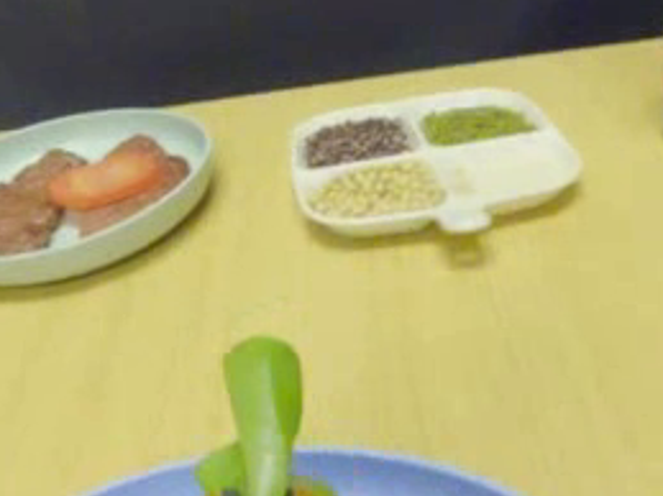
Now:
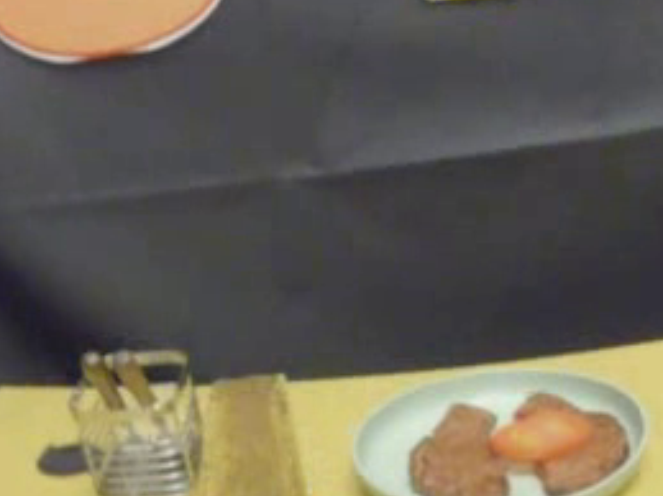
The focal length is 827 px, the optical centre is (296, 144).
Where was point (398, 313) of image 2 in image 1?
[64, 70]
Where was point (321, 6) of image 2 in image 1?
out of view
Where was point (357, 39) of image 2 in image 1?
out of view
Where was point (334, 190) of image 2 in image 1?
out of view
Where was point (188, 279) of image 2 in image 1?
out of view
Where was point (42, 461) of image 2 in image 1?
out of view
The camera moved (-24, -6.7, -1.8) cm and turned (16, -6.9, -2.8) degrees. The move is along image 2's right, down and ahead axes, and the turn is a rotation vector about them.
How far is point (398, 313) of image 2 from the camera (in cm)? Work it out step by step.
Match in image 1: (64, 70)
Lens distortion: too large to triangulate
Estimated depth ~ 83.6 cm
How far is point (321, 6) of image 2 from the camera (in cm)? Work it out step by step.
Match in image 1: out of view, so can't triangulate
Estimated depth ~ 81.9 cm
